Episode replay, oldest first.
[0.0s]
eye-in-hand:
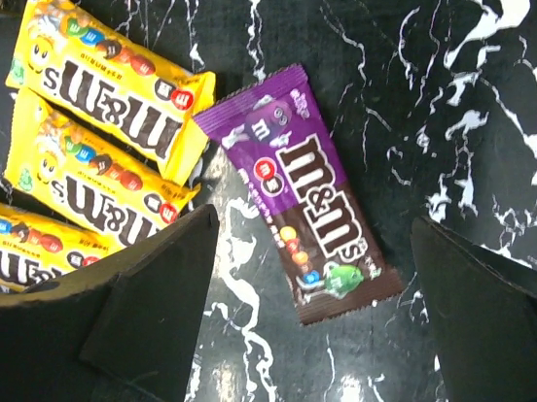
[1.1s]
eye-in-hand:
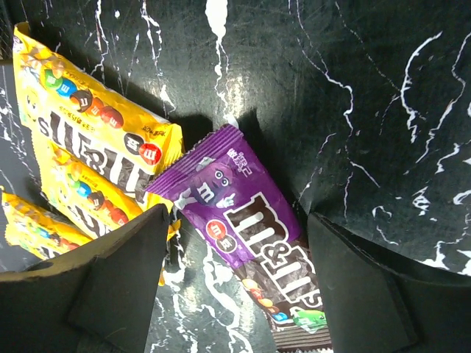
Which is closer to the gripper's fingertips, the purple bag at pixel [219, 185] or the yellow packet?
the purple bag
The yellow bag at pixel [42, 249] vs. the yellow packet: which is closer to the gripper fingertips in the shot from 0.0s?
the yellow packet
